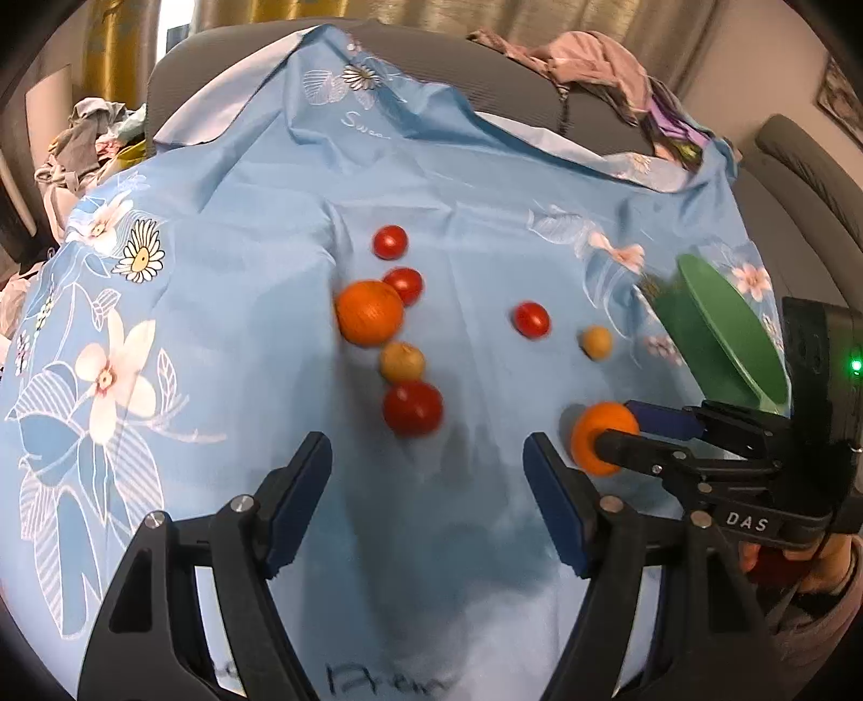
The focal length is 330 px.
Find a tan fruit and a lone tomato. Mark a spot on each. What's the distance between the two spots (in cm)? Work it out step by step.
Tan fruit: pixel (401, 361), depth ≈ 17.8 cm
Lone tomato: pixel (531, 320), depth ≈ 23.1 cm
Offset in the image plane ≈ 9.2 cm
Depth offset = 23.1 - 17.8 = 5.3 cm
Straight-line distance = √(offset in the image plane² + depth offset²) = √(9.2² + 5.3²) = 10.6 cm
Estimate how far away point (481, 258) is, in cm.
28.3
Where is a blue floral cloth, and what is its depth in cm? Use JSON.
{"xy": [258, 324], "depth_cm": 18.2}
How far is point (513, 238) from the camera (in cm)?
29.7
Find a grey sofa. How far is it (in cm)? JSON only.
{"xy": [539, 91], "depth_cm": 45.4}
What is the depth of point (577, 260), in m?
0.31
